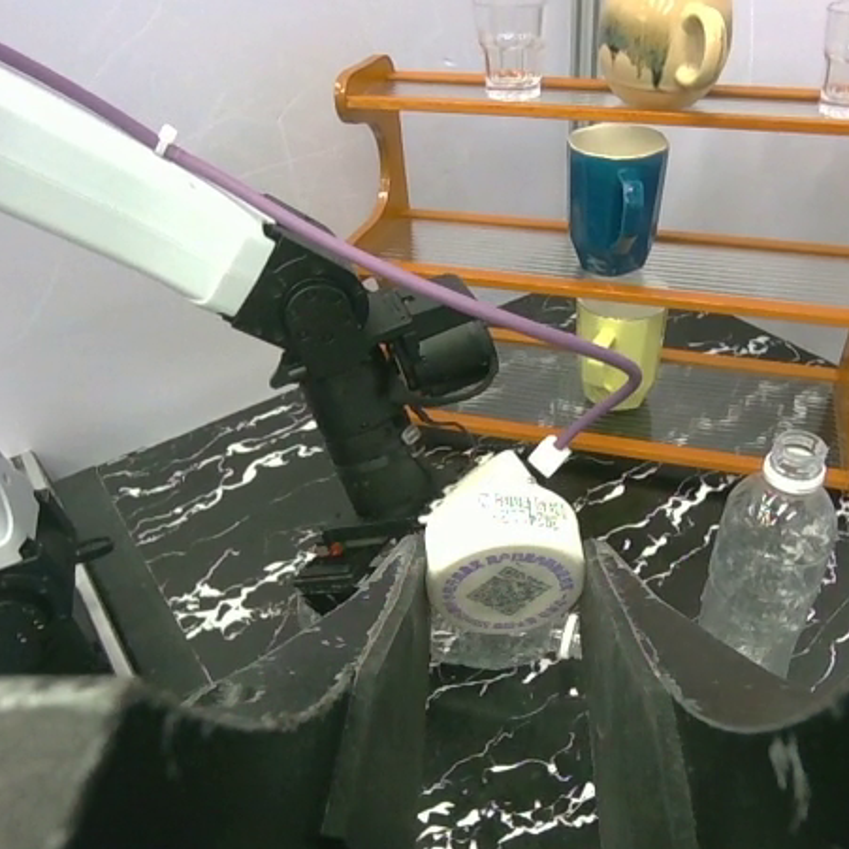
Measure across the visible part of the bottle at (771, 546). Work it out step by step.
Actual size: about 6.1 cm
Edge pixels: (719, 529), (826, 565)
Size in pixels = sqrt((826 - 719)^2 + (565 - 529)^2) = 113 px
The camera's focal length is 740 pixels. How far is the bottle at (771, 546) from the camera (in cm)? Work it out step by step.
Distance = focal length * actual size / size in pixels = 740 * 6.1 / 113 = 39.9 cm
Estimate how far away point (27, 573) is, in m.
0.42
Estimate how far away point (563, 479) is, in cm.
68.6
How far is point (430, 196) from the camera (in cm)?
87.8
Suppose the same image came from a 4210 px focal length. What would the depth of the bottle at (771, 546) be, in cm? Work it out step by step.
Distance = focal length * actual size / size in pixels = 4210 * 6.1 / 113 = 227.3 cm
